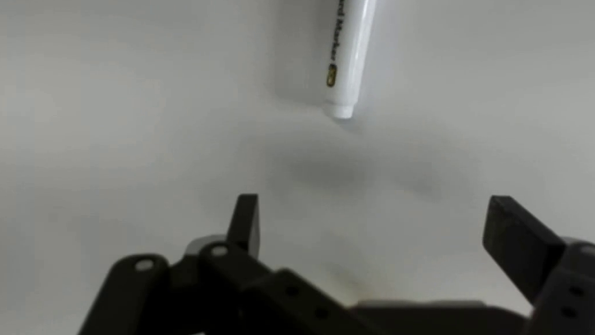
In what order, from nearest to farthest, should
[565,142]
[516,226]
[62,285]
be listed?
1. [516,226]
2. [565,142]
3. [62,285]

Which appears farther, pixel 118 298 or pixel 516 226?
pixel 516 226

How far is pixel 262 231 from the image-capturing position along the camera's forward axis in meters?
0.221

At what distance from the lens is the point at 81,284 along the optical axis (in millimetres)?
263

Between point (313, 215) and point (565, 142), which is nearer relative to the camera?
point (565, 142)

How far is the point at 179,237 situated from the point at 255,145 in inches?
2.86

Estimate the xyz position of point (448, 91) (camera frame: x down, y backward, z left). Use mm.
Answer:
(-32, -177, -63)

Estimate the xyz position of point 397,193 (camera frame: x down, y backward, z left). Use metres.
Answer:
(0.012, -0.198, -0.046)

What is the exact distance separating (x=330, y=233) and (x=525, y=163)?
9.3cm

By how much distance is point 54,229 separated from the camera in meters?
0.253

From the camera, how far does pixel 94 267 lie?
0.840 feet

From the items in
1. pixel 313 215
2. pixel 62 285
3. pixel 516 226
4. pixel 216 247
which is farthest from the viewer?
pixel 62 285

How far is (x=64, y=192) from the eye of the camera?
0.793 ft

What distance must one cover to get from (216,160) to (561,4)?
16.1 centimetres

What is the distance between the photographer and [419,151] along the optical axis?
0.189 m

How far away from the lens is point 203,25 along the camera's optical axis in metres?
0.191

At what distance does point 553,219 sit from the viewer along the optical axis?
18.6cm

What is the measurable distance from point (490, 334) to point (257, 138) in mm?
139

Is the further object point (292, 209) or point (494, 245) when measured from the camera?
point (292, 209)

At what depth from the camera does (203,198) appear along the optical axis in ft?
0.729

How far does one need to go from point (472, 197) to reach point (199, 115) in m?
0.133

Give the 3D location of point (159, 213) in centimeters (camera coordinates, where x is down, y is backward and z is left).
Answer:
(2.5, -23.2, 7.5)
